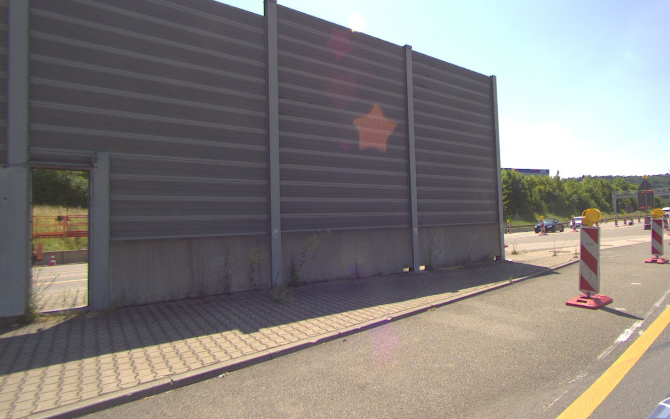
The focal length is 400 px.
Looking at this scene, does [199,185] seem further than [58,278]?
Yes

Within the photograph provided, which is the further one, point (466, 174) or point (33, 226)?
point (466, 174)

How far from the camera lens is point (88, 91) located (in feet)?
21.0

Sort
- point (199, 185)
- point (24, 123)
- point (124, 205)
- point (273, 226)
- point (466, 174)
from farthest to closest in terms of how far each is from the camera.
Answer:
1. point (466, 174)
2. point (273, 226)
3. point (199, 185)
4. point (124, 205)
5. point (24, 123)

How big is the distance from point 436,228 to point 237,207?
18.5 feet

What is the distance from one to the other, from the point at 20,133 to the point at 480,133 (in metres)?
11.2

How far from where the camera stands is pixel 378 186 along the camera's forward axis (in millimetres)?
9869

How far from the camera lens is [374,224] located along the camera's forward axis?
31.9 feet

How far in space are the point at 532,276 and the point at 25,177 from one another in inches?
375

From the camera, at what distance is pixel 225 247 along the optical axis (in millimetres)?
7506

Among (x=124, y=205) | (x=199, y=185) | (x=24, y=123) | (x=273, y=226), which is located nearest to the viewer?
(x=24, y=123)

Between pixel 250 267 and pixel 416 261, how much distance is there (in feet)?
14.9

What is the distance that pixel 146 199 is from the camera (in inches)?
269

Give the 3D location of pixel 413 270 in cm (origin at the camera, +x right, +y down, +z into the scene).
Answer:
(205, 151, 1046)

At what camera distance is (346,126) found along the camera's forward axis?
938 cm

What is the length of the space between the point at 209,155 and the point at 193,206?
935mm

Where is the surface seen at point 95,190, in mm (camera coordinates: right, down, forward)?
(-3668, -274, 6339)

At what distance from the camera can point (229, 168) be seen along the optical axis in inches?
303

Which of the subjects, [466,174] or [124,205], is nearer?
[124,205]

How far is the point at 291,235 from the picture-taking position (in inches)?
328

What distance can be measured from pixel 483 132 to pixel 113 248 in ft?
34.7

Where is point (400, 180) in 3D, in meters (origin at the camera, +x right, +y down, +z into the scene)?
(1.69, -0.72, 10.31)

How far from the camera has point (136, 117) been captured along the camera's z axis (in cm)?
681
